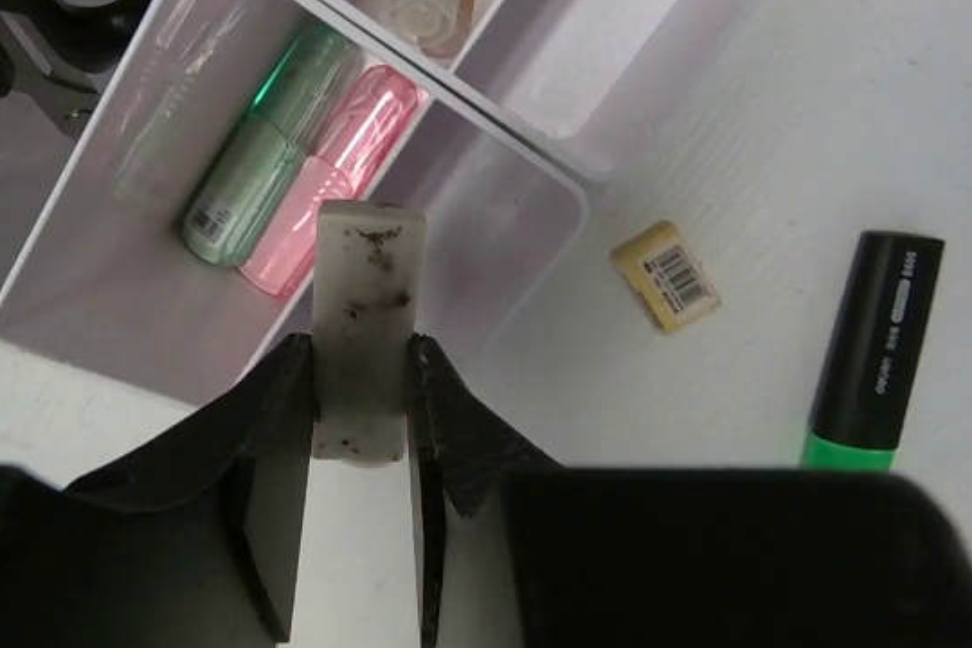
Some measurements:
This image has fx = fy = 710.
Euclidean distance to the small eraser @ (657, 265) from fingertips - 127 mm
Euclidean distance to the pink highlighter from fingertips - 98 mm
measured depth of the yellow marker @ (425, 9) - 140 mm
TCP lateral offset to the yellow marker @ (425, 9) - right: 13 mm
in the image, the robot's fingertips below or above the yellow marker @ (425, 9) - below
